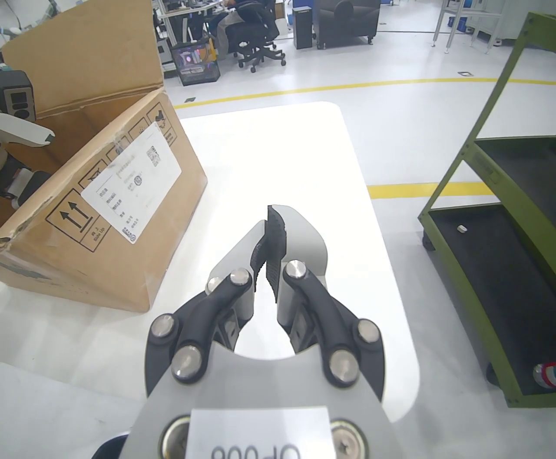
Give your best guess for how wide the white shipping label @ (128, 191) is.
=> 0.07 m
